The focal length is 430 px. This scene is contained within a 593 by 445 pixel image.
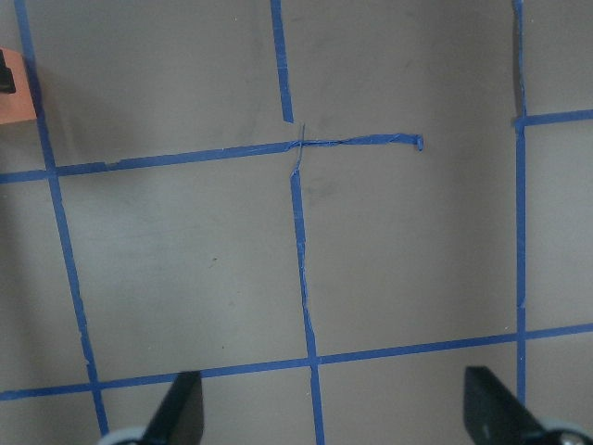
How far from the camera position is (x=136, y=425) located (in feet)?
1.595

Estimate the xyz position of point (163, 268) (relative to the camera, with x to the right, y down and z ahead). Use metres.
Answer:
(-0.142, 0.047, 0.455)

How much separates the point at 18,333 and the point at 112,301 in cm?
10.9

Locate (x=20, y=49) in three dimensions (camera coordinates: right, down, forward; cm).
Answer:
(-26.6, -16.8, 41.1)

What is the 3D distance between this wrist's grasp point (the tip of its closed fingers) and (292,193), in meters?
0.300

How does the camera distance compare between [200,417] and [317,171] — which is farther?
[317,171]

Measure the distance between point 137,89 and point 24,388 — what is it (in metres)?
0.350

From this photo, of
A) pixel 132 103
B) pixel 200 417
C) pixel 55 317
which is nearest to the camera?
pixel 200 417

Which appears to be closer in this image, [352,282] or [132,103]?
[132,103]

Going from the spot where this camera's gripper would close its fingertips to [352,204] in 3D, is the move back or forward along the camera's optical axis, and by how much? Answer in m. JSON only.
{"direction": "forward", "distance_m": 0.290}

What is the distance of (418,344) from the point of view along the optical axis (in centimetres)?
48.2

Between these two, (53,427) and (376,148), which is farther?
(53,427)

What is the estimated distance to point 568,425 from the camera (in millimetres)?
508

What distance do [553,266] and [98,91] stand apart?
20.11 inches

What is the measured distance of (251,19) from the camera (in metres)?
0.414

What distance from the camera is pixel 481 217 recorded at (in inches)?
18.05

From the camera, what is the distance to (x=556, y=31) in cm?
42.7

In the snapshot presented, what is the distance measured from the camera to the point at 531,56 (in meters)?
0.430

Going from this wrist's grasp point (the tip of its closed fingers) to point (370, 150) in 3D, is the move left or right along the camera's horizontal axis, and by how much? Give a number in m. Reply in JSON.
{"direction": "right", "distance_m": 0.062}

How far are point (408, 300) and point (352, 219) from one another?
11.1 centimetres

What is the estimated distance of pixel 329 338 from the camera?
477 mm

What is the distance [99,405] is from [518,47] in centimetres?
58.5

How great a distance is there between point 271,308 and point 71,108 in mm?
285

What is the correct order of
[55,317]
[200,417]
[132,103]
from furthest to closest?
[55,317], [132,103], [200,417]

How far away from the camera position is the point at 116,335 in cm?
46.6

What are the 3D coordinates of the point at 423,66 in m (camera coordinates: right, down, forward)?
(0.126, -0.157, 0.428)

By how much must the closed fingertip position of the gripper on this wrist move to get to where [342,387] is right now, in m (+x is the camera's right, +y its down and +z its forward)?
(0.038, 0.128, 0.328)
